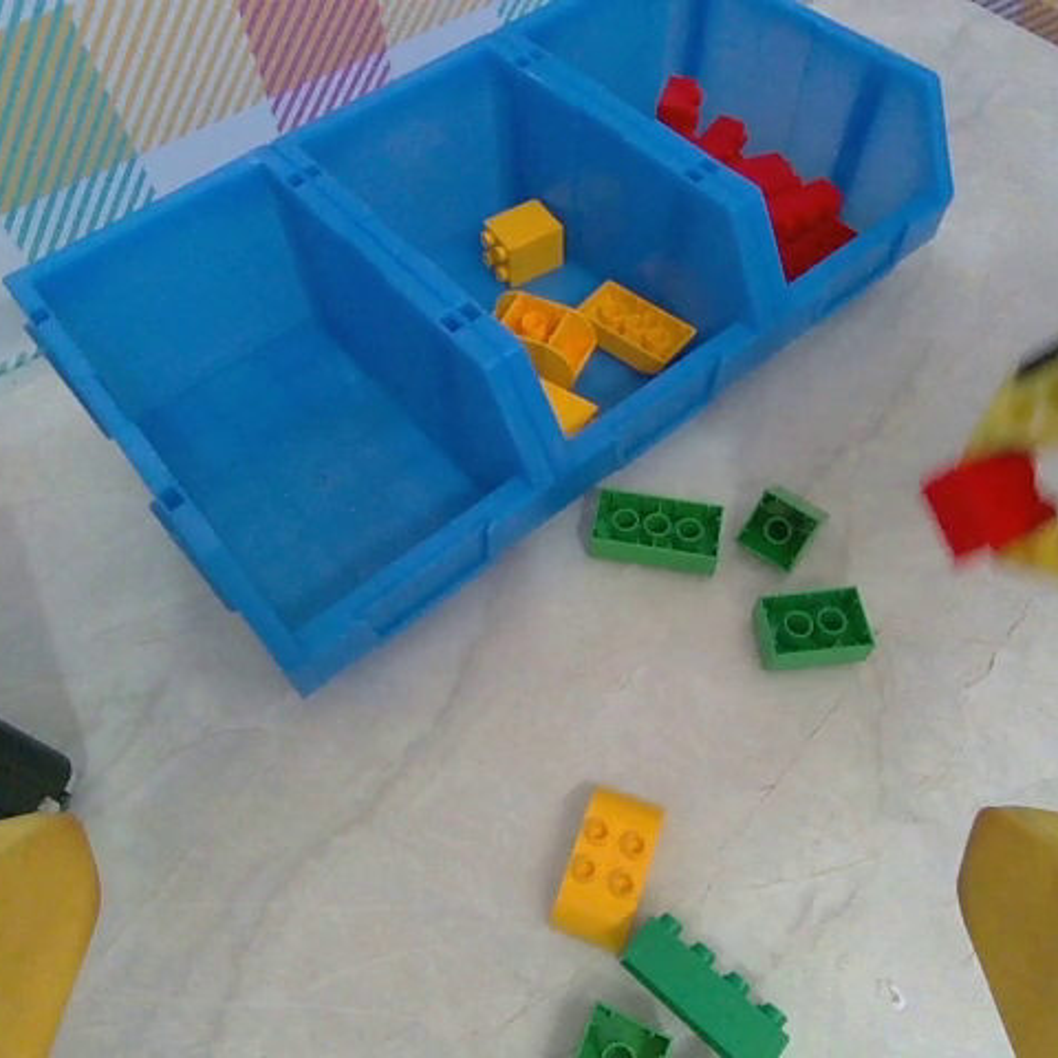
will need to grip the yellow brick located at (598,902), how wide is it Somewhere near 3.0 centimetres.
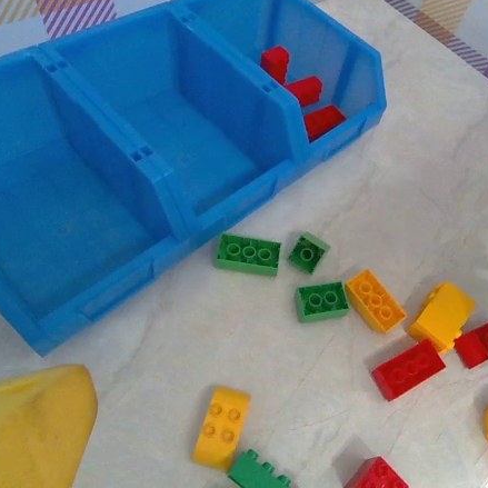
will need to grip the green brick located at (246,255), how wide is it Somewhere near 3.5 centimetres.
